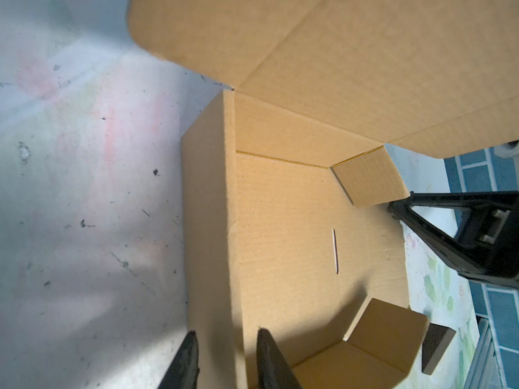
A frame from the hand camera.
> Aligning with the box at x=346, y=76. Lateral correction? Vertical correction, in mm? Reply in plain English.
Just 40mm to the right and 92mm up.
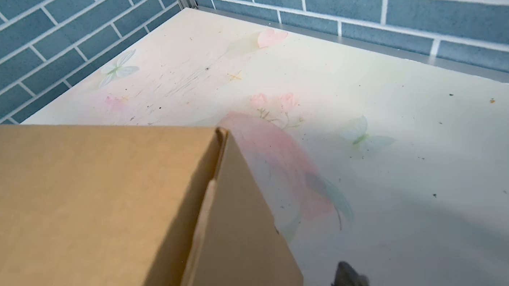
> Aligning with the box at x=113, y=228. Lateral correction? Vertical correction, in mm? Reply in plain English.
Just 33mm to the left and 42mm up.
